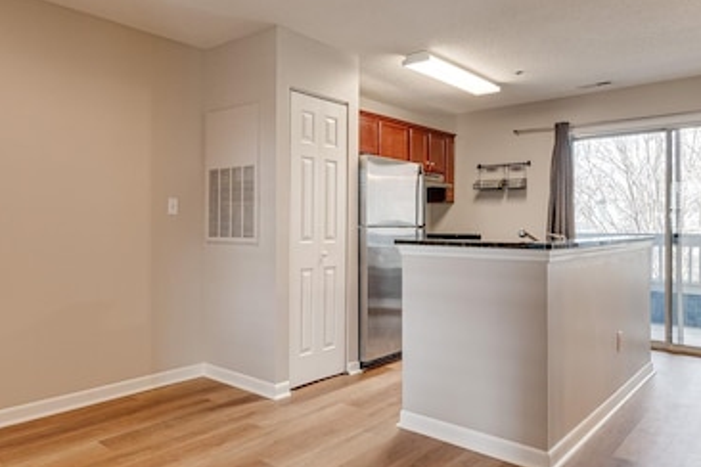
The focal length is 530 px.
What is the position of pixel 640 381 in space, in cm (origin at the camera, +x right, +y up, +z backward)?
(204, -106, -400)

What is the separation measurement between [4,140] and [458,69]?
11.3ft

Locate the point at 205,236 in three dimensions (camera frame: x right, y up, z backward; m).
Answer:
(-1.13, -0.02, -4.02)

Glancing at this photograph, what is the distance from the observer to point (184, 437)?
9.33ft

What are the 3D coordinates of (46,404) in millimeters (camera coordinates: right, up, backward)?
(-1856, -1044, -3097)

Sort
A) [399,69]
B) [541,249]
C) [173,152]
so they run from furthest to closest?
[399,69] > [173,152] > [541,249]

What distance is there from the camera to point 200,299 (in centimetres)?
401

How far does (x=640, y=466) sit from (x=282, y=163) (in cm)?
261

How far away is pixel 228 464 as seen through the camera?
255 centimetres

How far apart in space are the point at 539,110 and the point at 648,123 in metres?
1.05

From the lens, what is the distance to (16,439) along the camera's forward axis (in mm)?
2746

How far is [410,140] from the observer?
5606 millimetres

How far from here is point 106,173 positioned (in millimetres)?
3396

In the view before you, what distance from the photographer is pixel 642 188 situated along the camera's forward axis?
17.6ft

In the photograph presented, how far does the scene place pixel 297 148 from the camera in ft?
12.3

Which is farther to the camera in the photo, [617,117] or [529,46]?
[617,117]

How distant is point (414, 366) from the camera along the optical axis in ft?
10.0

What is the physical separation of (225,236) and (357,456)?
1885mm

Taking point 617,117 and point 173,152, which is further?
point 617,117

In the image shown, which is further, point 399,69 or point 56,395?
point 399,69

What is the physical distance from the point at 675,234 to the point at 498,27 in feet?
9.20

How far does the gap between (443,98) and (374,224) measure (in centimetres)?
206

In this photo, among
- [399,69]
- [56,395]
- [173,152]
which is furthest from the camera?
[399,69]
